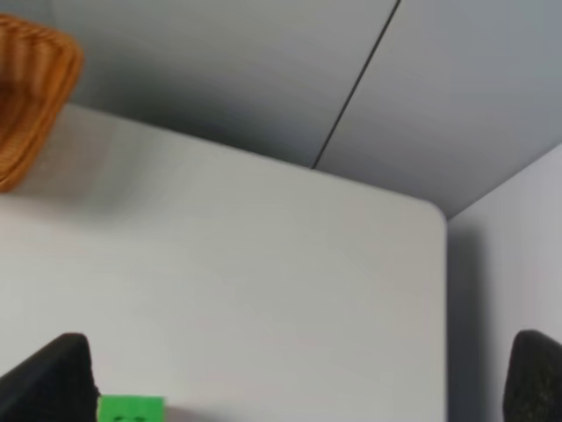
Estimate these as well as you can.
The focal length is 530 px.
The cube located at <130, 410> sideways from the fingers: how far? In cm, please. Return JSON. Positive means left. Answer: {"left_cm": 12.2}
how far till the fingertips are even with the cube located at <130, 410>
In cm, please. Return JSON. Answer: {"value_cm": 25.6}
